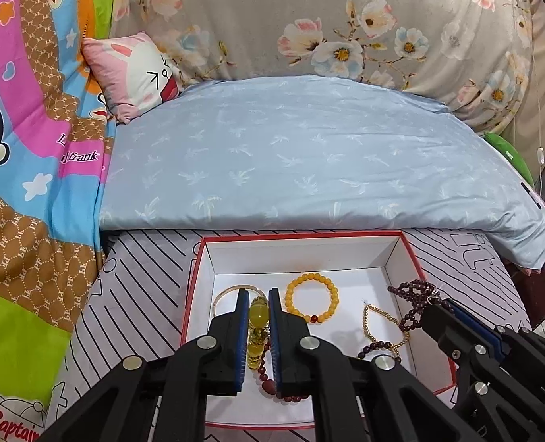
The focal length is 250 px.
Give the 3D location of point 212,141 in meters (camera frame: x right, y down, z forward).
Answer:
(-0.123, -0.168, 0.484)

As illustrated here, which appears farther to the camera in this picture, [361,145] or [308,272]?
[361,145]

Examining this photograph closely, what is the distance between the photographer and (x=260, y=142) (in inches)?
18.77

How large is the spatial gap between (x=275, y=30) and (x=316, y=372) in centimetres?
103.4

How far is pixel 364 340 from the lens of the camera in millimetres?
226

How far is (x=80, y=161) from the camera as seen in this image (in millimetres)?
369

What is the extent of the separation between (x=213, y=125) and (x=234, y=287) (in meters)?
0.427

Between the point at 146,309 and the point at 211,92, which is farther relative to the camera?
the point at 211,92

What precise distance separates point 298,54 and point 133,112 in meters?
0.668

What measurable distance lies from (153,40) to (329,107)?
2.504 ft

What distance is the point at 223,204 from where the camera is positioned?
0.334 metres

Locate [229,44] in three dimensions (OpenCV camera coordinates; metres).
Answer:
(-0.159, -0.702, 0.772)

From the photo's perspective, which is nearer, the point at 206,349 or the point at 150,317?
the point at 206,349

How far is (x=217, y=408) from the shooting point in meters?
0.173

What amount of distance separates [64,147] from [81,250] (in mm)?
249

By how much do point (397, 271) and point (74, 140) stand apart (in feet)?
2.192

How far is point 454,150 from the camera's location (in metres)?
0.555

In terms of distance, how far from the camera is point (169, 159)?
16.98 inches

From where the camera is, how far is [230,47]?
2.564ft

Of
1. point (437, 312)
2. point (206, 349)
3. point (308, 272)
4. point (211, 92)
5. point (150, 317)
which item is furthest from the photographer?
point (211, 92)

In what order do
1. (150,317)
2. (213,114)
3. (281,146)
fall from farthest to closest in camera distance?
(213,114)
(281,146)
(150,317)

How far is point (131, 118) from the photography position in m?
0.639

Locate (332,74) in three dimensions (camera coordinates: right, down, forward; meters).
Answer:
(0.265, -0.628, 0.893)
